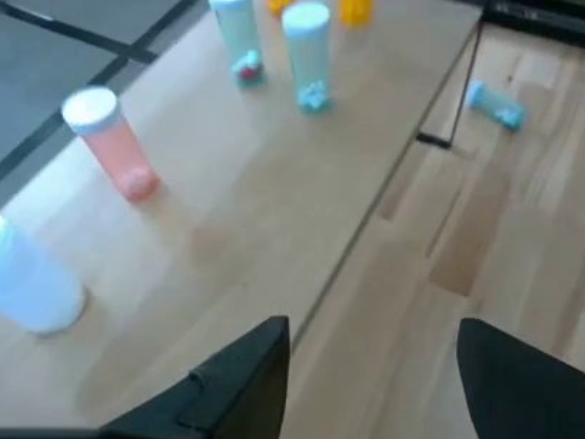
Which vertical edge of the frame is the closest one to the bottle located at column 90, row 107, left or right?
=> left
Stitching this image onto the left end of a panorama, would the bottle located at column 90, row 107 sit nearer the stitch line than the far edge?
=> no
